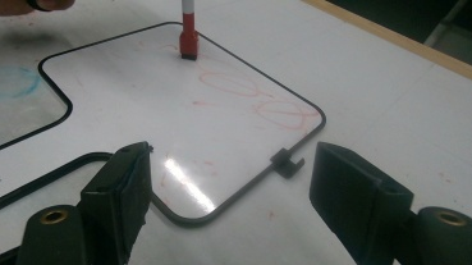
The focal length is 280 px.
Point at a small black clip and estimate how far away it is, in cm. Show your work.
Location: (285, 167)
Edge pixels: (277, 152), (296, 171)
Span in the image = √((296 - 277)² + (171 - 152)²) = 27 px
Physical span ≈ 1.8 cm
Depth = focal length · physical span / span in the image = 280 · 1.8 / 27 = 18.7 cm
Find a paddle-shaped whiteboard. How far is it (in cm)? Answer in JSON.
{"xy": [216, 117], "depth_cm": 21.5}
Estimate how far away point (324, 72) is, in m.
0.28
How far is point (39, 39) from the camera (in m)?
0.26
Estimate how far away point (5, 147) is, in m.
0.17
